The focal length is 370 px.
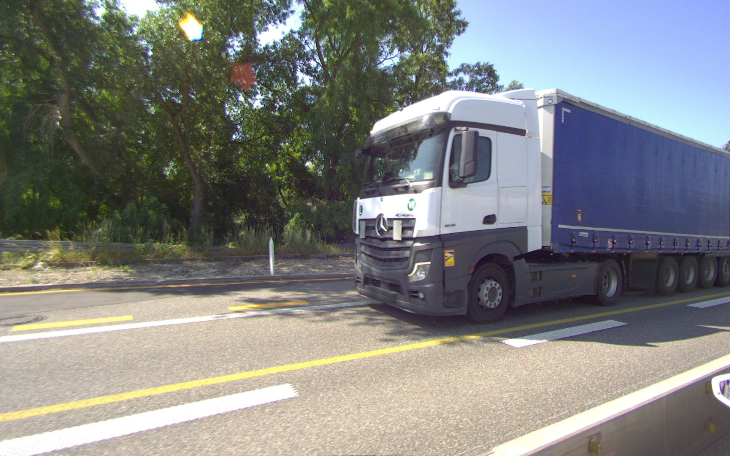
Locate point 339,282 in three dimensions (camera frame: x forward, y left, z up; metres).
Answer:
(9.92, 0.75, -1.31)

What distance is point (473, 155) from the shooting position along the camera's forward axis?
27.1 ft

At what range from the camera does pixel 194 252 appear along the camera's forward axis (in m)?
13.0

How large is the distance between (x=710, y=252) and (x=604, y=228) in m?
6.09

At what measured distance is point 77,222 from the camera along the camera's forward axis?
1614 cm

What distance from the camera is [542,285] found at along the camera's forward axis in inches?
273

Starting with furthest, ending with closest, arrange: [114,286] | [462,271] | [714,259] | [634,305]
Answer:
[714,259] > [114,286] > [634,305] > [462,271]

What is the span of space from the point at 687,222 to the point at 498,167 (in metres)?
7.60

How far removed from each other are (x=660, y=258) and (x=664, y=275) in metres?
1.26

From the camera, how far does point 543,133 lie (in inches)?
262

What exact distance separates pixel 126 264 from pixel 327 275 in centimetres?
583

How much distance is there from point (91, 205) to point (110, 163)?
2.71 meters

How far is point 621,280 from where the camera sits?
876 centimetres

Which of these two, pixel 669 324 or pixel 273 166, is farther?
pixel 273 166

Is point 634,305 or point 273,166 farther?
point 273,166

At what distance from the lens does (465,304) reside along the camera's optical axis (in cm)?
599

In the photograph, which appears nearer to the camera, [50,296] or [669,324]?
[669,324]

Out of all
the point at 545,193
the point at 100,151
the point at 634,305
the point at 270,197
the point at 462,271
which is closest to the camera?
the point at 462,271

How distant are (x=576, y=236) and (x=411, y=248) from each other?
3289mm

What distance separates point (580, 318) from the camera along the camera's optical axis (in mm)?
6583

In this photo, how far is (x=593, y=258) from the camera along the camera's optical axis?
28.3 feet

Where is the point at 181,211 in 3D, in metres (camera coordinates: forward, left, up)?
(19.76, 9.81, 0.96)

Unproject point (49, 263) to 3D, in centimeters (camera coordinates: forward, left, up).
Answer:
(1022, 868, -87)
